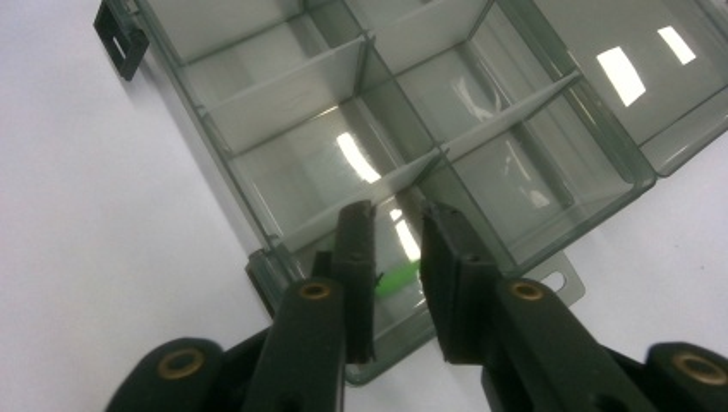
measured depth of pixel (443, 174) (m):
0.129
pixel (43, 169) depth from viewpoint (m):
0.150
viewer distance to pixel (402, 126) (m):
0.143
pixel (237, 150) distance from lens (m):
0.153
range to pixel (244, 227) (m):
0.153
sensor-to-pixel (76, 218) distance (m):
0.147
